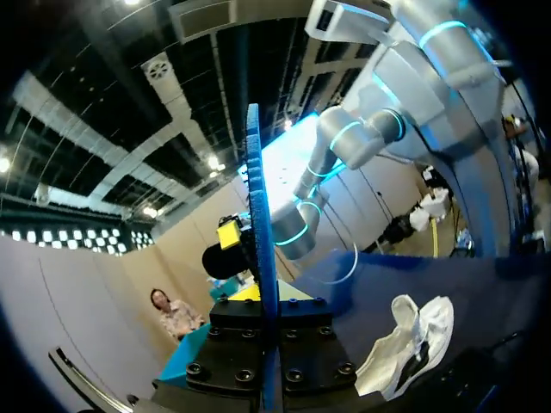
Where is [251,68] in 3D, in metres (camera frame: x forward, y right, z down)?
(3.371, -0.530, -3.431)

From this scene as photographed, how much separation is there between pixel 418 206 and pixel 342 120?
8.245ft

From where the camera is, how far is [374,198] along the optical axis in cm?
227.3

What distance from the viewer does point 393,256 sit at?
22.74 inches

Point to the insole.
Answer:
(401,344)

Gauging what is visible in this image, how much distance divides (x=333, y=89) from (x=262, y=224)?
669.6cm

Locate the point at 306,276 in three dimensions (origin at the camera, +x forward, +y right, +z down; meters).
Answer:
(1.006, 0.188, 0.384)

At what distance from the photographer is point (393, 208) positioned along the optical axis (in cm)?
224.7

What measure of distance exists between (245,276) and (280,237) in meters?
2.04

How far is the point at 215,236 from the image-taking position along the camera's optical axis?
2417 millimetres

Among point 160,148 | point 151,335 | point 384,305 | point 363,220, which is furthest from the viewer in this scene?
point 160,148

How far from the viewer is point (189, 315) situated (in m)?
1.61

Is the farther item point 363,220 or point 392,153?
point 363,220

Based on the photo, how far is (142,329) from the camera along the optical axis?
3.991 feet

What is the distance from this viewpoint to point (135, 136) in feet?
10.08

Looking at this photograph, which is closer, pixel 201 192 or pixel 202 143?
pixel 202 143

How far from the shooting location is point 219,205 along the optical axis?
241.7 centimetres

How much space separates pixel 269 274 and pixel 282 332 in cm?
2.8
